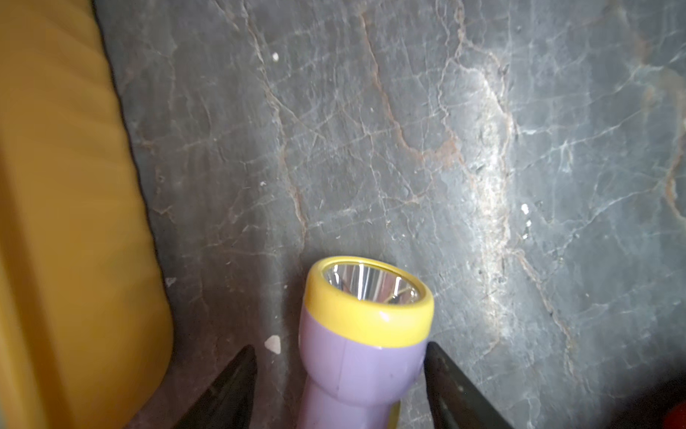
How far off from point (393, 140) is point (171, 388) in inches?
6.32

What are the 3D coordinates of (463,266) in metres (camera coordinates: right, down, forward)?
(0.053, 0.022, 0.112)

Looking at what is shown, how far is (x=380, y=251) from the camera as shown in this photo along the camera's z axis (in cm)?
11.5

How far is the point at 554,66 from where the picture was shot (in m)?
0.104

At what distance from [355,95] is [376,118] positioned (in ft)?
0.044

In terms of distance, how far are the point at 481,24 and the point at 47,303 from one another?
17.3 cm

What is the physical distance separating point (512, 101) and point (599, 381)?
0.394 feet

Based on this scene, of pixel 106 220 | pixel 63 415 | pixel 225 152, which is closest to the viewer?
pixel 63 415

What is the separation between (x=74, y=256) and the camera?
78 millimetres

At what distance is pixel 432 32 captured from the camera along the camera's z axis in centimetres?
10.7

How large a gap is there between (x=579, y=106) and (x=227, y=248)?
16.4 cm

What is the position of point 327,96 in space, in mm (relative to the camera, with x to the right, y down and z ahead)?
(-7, -49, 112)

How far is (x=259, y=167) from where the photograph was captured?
11.7 cm

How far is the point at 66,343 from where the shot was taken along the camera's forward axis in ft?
0.230

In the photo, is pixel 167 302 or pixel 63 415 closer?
pixel 63 415

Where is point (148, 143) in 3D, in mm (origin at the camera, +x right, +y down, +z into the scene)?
(-94, -32, 121)

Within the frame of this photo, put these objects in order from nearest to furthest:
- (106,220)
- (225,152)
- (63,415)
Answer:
(63,415) < (106,220) < (225,152)

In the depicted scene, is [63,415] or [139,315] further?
[139,315]

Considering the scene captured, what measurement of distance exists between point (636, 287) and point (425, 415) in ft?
0.342

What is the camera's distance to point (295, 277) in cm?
11.9

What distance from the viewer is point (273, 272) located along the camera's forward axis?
0.393 ft

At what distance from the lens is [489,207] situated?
4.31 inches

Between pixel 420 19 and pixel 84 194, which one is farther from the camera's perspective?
pixel 420 19
